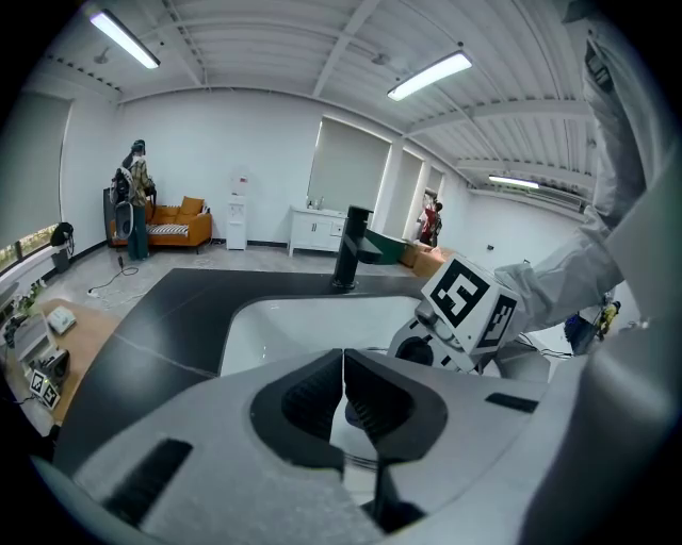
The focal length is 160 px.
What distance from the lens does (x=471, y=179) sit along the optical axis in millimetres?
3328

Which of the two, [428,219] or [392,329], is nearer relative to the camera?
[392,329]

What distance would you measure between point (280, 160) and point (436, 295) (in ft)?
9.79

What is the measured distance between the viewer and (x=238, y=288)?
270mm

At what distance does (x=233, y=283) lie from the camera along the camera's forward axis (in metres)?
0.28

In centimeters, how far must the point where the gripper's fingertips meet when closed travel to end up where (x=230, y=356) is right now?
16.4

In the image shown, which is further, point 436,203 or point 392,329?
point 436,203

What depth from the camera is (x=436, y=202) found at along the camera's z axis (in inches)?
128.28

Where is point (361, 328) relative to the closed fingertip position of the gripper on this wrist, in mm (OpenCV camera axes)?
(44, 80, 252)

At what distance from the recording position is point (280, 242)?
282.8 centimetres

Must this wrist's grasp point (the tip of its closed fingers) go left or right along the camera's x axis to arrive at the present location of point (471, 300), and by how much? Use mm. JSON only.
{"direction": "right", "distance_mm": 102}

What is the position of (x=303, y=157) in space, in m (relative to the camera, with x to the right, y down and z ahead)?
(-0.614, -1.940, 2.342)

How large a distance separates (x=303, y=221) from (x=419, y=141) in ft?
9.58

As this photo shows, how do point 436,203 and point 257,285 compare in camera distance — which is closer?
point 257,285

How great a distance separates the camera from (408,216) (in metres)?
3.69

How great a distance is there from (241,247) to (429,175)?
14.632ft

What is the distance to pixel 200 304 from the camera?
20.4 cm

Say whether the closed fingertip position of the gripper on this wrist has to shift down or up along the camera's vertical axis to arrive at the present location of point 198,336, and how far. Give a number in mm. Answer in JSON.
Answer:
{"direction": "down", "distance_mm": 30}

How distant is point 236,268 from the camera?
1.78 m

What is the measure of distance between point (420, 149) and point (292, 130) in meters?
2.77

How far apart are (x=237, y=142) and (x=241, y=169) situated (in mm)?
571

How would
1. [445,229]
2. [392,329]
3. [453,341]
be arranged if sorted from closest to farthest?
[453,341] → [392,329] → [445,229]

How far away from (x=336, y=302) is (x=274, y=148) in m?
2.92

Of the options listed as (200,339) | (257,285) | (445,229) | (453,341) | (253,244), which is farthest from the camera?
(445,229)

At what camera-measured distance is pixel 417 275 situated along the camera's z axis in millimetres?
3005

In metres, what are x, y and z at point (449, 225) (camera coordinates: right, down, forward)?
(3.200, -1.356, 4.062)

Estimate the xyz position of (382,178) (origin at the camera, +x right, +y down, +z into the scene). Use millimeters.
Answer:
(897, -1973, 3053)
